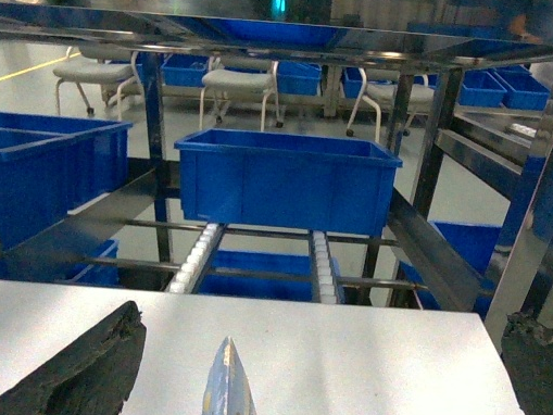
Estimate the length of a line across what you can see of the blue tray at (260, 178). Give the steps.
Physical size ~ 44.3 cm
Edges: (180, 172), (391, 189)
Apparent size = sqrt((391 - 180)**2 + (189 - 172)**2) = 212 px
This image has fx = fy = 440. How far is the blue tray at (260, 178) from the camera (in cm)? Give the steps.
Depth = focal length * physical size / apparent size = 440 * 44.3 / 212 = 91.9 cm
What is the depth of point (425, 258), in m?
0.84
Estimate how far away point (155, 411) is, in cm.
38.0
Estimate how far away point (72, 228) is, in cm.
75.7
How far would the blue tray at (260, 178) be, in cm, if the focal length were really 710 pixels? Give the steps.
Depth = focal length * physical size / apparent size = 710 * 44.3 / 212 = 148.4 cm
